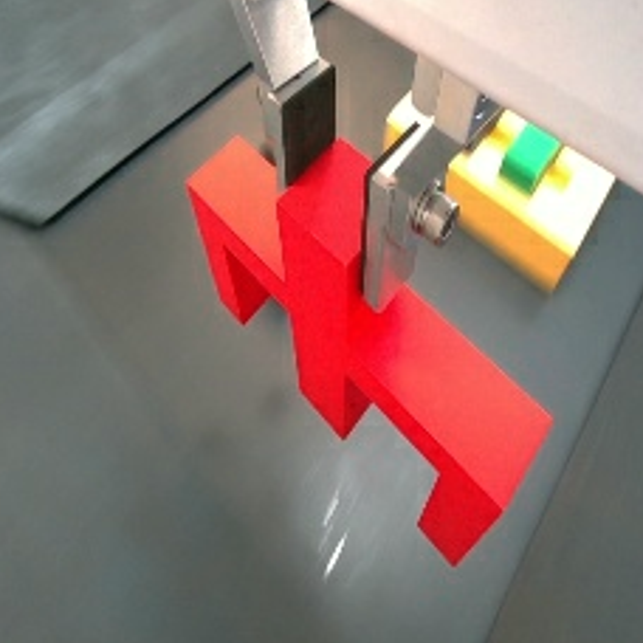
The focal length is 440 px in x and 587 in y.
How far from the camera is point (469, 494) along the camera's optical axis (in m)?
0.143

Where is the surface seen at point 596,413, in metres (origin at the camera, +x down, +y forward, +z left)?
(0.064, 0.408, -0.257)

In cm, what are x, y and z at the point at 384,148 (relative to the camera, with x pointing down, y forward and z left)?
(-16.1, 54.7, -7.8)

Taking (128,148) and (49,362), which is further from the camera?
(128,148)

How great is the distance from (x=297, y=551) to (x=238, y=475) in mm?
74

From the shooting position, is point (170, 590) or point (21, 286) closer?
point (170, 590)

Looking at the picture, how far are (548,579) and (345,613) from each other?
0.160 metres

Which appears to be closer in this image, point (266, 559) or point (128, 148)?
point (266, 559)

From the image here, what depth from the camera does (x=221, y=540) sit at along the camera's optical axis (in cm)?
34.0

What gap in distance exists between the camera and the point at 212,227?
0.199m

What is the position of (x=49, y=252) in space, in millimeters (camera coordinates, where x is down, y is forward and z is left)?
(-59, 494, 308)

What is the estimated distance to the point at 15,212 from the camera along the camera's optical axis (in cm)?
49.0

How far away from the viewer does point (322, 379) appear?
0.188 m

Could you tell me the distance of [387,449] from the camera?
406 mm

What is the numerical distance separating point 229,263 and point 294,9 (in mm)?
103

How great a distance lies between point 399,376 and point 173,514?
0.256 meters

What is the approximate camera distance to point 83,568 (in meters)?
0.315

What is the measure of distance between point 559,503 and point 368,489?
0.535ft

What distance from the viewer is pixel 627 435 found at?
377 mm

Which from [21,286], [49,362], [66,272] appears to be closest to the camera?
[49,362]

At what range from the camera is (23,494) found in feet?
1.101

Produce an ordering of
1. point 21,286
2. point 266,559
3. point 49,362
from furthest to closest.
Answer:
1. point 21,286
2. point 49,362
3. point 266,559

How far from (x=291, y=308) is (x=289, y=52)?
7.1 cm
